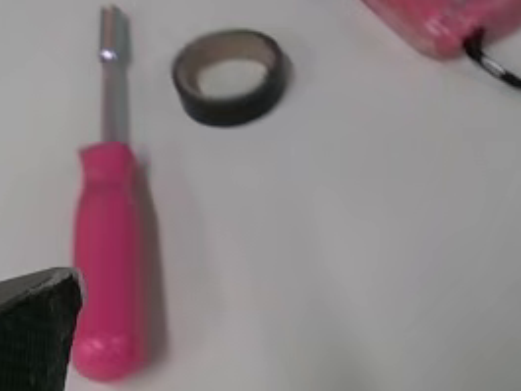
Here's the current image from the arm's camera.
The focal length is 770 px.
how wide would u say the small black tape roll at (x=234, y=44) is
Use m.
0.042 m
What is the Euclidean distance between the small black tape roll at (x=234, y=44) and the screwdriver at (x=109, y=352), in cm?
14.4 cm
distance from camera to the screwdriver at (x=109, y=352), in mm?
213 mm
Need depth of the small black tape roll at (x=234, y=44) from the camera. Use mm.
303 mm
